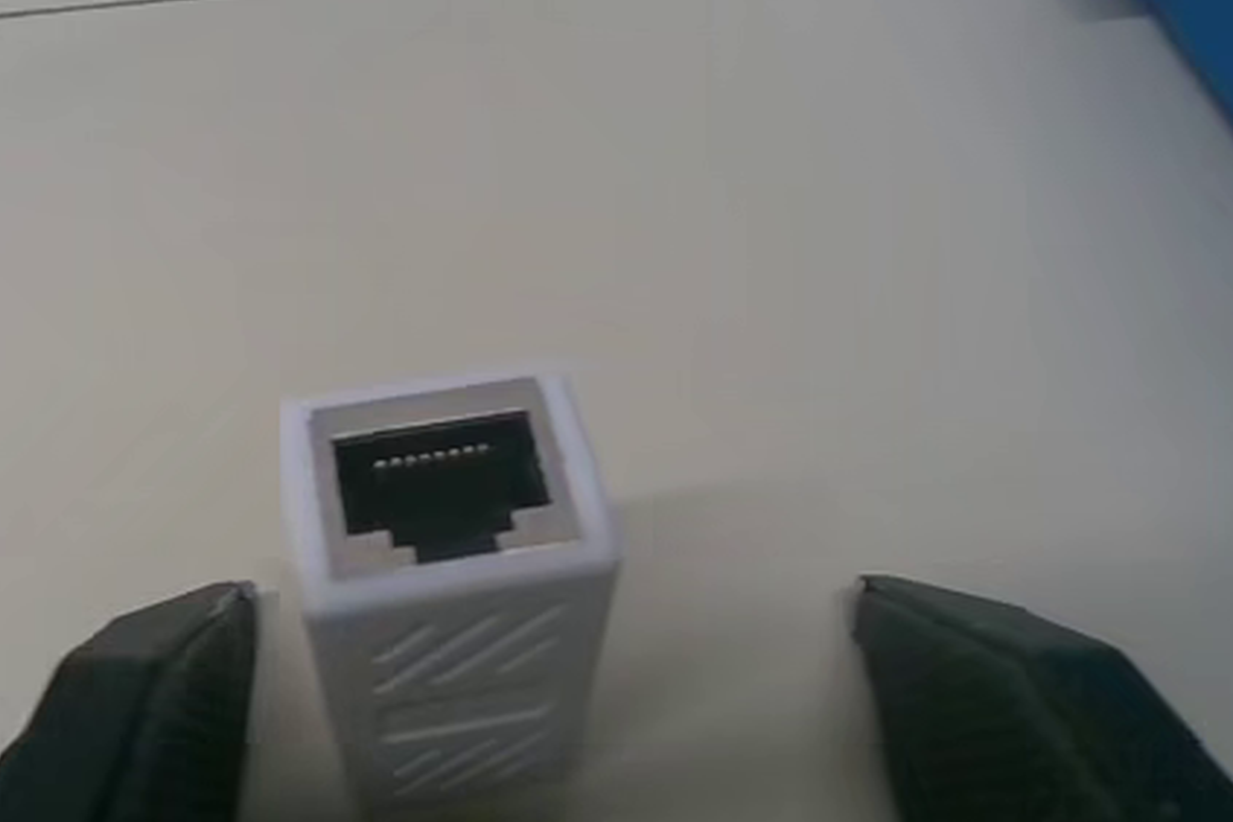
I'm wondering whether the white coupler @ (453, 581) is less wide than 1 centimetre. no
